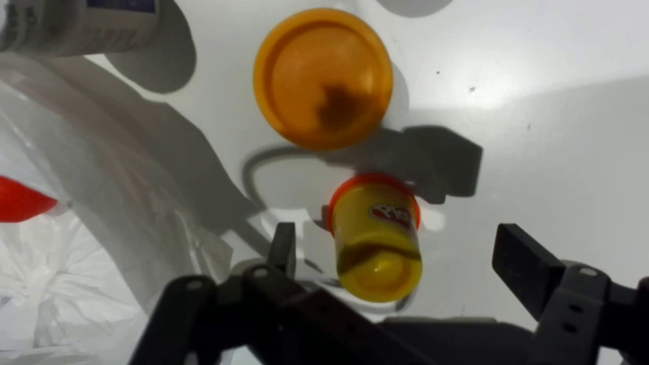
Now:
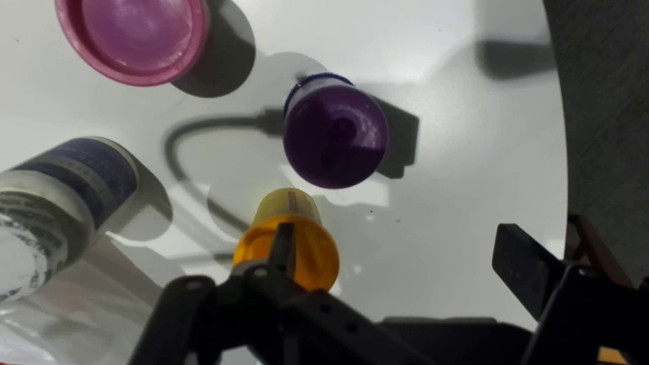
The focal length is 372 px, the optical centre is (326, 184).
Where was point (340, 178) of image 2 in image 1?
moved
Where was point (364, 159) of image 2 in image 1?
moved
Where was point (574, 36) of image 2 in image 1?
out of view
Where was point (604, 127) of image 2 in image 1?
out of view
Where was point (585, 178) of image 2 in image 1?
out of view
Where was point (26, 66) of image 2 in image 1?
out of view
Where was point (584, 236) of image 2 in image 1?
out of view
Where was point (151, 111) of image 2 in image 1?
out of view
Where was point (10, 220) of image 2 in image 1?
out of view
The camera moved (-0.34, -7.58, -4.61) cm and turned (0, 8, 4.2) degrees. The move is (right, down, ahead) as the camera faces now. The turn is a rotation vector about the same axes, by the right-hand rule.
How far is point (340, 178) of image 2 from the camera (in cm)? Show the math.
In image 1: it moved, so can't triangulate
Depth by eye ≈ 16.2 cm
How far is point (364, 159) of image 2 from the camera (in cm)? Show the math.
In image 1: it moved, so can't triangulate
Depth by eye ≈ 16.0 cm
